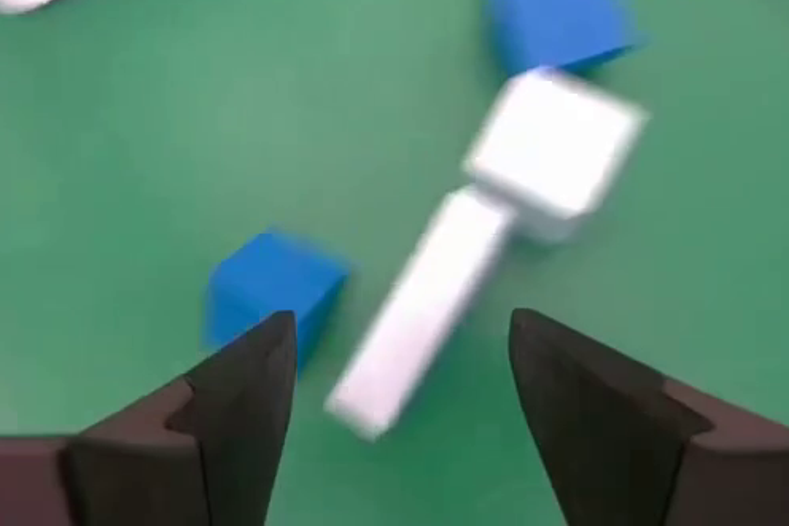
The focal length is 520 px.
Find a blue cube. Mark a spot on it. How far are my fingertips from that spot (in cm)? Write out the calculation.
Where the fingertips would meet: at (399, 331), depth ≈ 10.9 cm
Blue cube: at (275, 277), depth ≈ 14.1 cm
Ahead = object depth - fingertip depth = 14.1 - 10.9 = 3.2 cm
Right of the fingertips ≈ -3.1 cm
Down from the fingertips ≈ -0.9 cm
Total distance = √(ahead² + right² + down²) = √(3.2² + (-3.1)² + (-0.9)²) = 4.5 cm
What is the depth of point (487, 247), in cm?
12.4
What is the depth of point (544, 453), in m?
0.090
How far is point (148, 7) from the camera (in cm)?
18.7
